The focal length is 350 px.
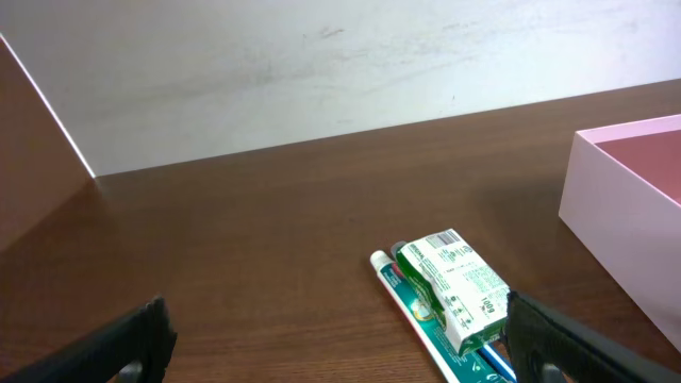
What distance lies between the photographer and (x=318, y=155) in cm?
57.4

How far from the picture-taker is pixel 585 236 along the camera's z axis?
310mm

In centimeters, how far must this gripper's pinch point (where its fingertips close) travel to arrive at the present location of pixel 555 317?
5.3

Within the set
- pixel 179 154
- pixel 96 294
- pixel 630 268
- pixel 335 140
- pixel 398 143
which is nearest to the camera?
pixel 630 268

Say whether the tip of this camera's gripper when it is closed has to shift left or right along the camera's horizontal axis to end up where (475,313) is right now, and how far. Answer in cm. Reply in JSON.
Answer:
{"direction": "right", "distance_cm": 9.0}

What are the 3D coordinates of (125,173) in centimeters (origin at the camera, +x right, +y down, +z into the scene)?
(-42.3, -3.6, 66.9)

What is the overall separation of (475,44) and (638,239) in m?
0.399

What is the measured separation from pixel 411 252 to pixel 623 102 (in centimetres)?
49.6

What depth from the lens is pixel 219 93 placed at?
592mm

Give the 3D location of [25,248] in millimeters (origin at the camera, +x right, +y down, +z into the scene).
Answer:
(-461, 82, 498)

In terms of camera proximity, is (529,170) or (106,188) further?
(106,188)

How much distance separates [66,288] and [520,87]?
709 millimetres

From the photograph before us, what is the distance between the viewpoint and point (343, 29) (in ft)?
1.752

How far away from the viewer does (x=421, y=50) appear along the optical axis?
0.548 metres

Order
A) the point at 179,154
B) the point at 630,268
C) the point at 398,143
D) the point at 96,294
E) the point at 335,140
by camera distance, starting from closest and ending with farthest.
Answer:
the point at 630,268, the point at 96,294, the point at 398,143, the point at 335,140, the point at 179,154

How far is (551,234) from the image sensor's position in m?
0.329

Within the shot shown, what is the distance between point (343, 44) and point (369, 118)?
0.434 ft

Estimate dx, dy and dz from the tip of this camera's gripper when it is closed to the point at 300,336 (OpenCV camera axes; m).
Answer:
(-0.033, 0.087, 0.192)

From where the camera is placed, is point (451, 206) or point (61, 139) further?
point (61, 139)

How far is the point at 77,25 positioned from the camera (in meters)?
0.538

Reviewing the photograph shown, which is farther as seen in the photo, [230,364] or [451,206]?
[451,206]

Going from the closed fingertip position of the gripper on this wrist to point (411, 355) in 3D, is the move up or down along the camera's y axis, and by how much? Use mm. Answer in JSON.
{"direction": "down", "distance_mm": 88}

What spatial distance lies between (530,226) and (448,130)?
25.8cm

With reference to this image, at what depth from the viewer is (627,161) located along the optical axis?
313 millimetres

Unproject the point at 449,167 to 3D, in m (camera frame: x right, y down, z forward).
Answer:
(0.145, -0.033, 0.465)

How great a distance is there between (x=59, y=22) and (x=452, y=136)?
2.114 ft

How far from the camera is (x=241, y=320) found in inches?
12.34
